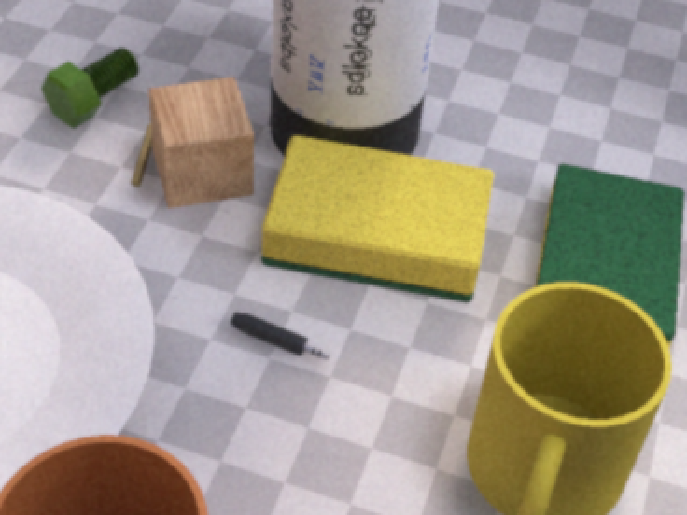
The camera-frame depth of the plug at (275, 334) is 60.1 cm.
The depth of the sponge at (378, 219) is 62.7 cm.
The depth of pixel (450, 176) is 65.1 cm.
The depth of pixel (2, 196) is 64.2 cm.
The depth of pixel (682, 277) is 65.4 cm.
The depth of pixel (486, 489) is 55.3 cm.
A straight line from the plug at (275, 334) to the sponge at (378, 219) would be 8.2 cm long.
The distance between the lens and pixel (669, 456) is 57.8 cm.
